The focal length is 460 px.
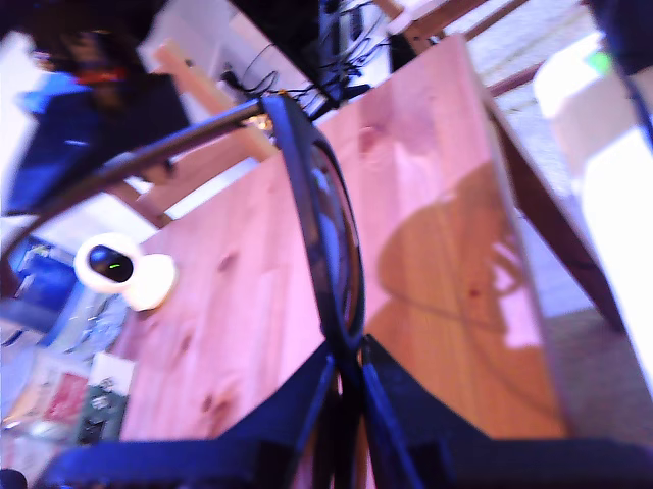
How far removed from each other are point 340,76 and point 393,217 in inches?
39.66

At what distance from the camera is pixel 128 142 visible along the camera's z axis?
0.16 metres

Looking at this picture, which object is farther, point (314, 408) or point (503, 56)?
point (503, 56)

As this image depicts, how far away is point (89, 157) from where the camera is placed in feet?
0.48

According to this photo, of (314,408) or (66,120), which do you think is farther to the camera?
(66,120)

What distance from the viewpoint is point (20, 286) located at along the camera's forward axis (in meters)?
0.59

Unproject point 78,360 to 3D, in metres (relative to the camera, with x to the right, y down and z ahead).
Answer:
(-0.305, 0.131, 0.554)

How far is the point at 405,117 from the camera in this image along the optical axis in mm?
474

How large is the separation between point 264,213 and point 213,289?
114 millimetres

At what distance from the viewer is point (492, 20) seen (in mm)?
1445

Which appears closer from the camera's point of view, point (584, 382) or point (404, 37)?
point (584, 382)

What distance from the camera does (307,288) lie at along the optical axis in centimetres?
45.2

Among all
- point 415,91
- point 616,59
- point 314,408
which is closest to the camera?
point 314,408

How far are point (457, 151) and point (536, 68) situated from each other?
1030 millimetres

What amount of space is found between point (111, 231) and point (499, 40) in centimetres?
136.4

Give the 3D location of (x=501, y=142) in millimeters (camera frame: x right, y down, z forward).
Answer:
(192, -124, 529)

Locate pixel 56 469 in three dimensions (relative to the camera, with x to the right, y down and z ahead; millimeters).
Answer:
(-33, 26, 56)

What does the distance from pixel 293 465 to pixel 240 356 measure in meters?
0.41

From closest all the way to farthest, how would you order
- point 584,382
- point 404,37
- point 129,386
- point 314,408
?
point 314,408 → point 129,386 → point 584,382 → point 404,37

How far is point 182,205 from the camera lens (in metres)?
0.86

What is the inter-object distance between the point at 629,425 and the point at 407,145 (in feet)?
2.32

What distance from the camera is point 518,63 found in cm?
145.0

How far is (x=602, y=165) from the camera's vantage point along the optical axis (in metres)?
0.30
